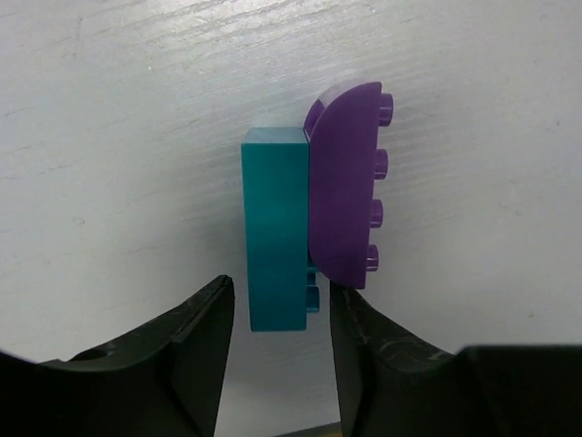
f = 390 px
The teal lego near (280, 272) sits 3 cm from the gripper's fingertips.
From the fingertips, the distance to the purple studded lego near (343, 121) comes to 7 cm.
